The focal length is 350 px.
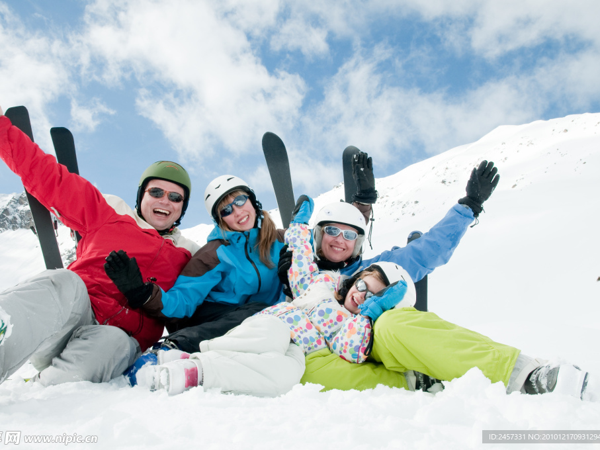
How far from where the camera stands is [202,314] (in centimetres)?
275

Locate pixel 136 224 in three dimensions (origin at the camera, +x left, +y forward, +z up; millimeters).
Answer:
(1314, 2777, 3)

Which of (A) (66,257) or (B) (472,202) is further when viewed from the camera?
(A) (66,257)

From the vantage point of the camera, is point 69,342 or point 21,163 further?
point 21,163

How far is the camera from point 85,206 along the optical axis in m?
2.63

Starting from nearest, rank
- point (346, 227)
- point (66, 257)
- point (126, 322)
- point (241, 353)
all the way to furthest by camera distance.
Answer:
point (241, 353)
point (126, 322)
point (346, 227)
point (66, 257)

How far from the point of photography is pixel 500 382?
1429mm

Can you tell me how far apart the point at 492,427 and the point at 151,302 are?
2.09 metres

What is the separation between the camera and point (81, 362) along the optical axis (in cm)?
189

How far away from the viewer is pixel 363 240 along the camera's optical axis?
10.9ft

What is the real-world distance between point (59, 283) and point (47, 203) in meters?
1.07

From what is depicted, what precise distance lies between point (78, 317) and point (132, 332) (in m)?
0.54

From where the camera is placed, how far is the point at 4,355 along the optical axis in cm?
149

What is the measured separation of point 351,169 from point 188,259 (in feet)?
8.47

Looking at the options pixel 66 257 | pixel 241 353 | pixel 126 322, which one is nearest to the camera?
pixel 241 353

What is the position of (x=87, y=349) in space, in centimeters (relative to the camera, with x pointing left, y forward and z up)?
(120, 194, -70)

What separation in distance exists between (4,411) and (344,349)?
1.58 metres

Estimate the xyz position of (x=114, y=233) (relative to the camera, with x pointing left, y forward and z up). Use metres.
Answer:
(1.41, 2.62, -0.06)

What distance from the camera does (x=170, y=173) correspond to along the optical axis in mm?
3119

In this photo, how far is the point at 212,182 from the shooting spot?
3.27m

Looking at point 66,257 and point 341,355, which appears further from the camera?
point 66,257

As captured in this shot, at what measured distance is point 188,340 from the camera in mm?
2223

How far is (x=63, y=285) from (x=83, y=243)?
920 millimetres
